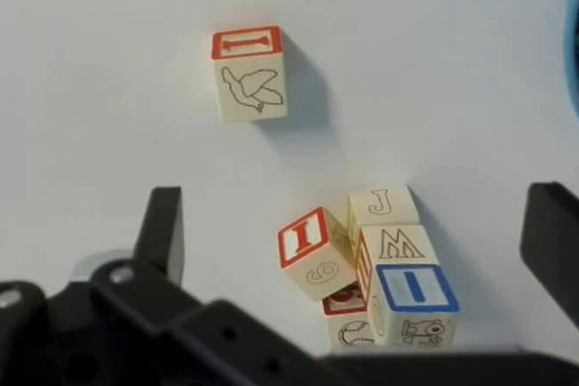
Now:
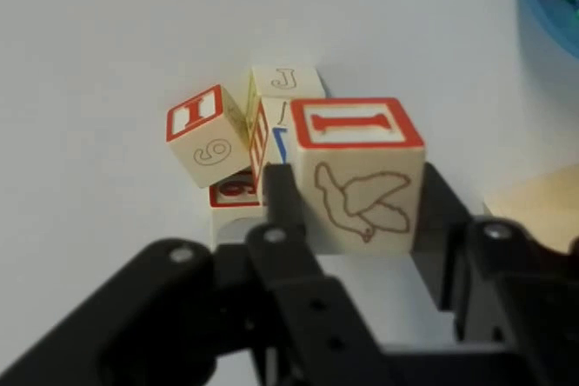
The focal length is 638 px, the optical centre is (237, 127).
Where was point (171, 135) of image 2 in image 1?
[284, 260]
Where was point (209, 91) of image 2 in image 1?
[313, 214]
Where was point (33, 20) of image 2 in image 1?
[157, 175]
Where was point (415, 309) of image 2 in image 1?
hidden
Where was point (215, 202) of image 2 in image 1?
[328, 311]
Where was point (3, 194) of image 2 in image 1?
hidden
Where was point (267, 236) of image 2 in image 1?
on the gripper
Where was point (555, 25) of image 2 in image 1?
out of view
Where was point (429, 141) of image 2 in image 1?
hidden
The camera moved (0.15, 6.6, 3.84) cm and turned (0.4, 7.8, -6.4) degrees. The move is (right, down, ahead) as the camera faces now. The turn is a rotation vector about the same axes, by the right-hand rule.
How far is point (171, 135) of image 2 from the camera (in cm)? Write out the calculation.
Match in image 1: (284, 260)
Lens distortion: small
With the camera's turn undone = (284, 260) rotated by (-0.4, -7.8, 6.4) degrees = (182, 264)
Shift in y = 264 - 135 = 129 px
Pixels from centre = 264 - 127 = 137 px
Depth = (focal length * move down - pixels from centre * move ahead) / shift = (638 * 6.6 - 137 * 3.84) / 129 = (4210.8 - 526.08) / 129 = 3684.72 / 129 = 28.6 cm
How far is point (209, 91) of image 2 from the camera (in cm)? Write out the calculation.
Match in image 1: (313, 214)
Lens distortion: small
With the camera's turn undone = (313, 214) rotated by (-0.4, -7.8, 6.4) degrees = (216, 221)
Shift in y = 221 - 91 = 130 px
Pixels from centre = 221 - 127 = 94 px
Depth = (focal length * move down - pixels from centre * move ahead) / shift = (638 * 6.6 - 94 * 3.84) / 130 = (4210.8 - 360.96) / 130 = 3849.84 / 130 = 29.6 cm
